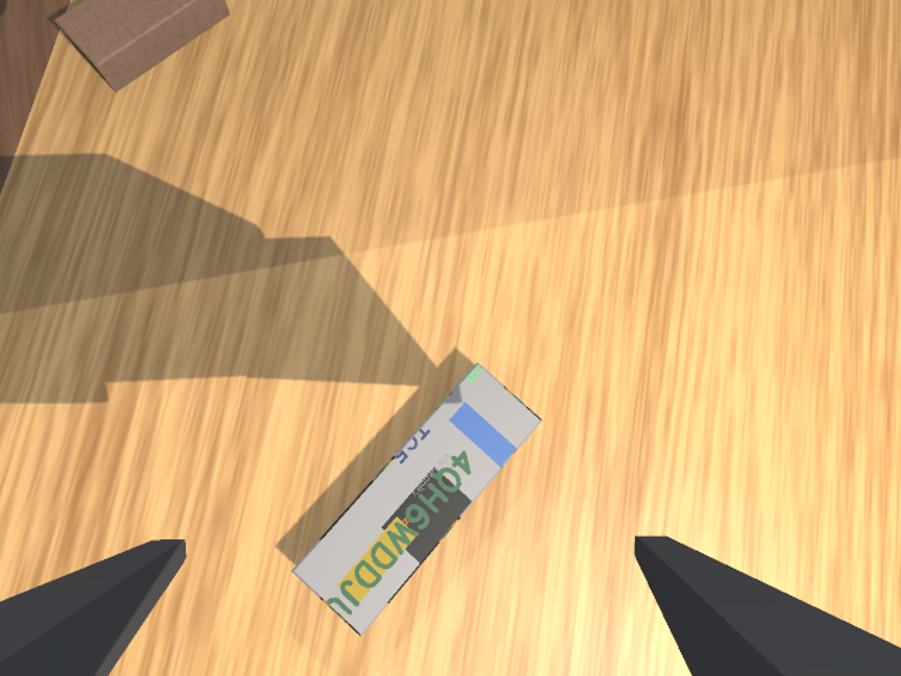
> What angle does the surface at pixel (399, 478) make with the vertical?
90°
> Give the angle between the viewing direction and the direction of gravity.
12°
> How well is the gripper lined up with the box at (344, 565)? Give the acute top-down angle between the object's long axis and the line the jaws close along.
48°
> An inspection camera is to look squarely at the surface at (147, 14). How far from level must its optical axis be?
90°
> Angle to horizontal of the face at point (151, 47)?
90°
